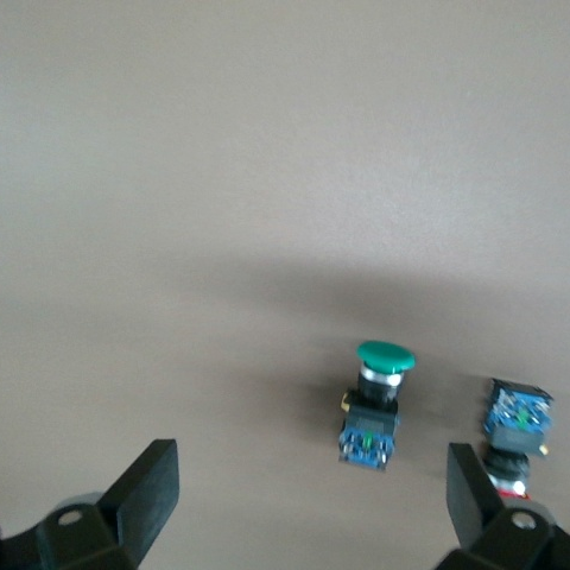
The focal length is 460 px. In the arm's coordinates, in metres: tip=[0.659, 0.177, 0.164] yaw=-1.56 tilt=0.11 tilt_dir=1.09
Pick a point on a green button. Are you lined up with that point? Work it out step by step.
Green button: at (382, 356)
Going straight down, the gripper lands at: (352, 356)
Error right in the image ≈ 0.022 m
Error up in the image ≈ 0.007 m
Image right, in the arm's axes = (cos(yaw), sin(yaw)) = (cos(-1.56), sin(-1.56)) = (0.011, -1.000)
Image up, in the arm's axes = (-sin(yaw), cos(yaw)) = (1.000, 0.011)
Move = error right × image right + error up × image up = 0.022 × (0.011, -1.000) + 0.007 × (1.000, 0.011) = (0.007, -0.022) m
New position = tip + move = (0.659, 0.177) + (0.007, -0.022) = (0.666, 0.155) m
Distance to move = √(0.007² + (-0.022)²) = 0.023 m
Lined up (within 0.02 m)? 0.023 ≥ 0.02, so no
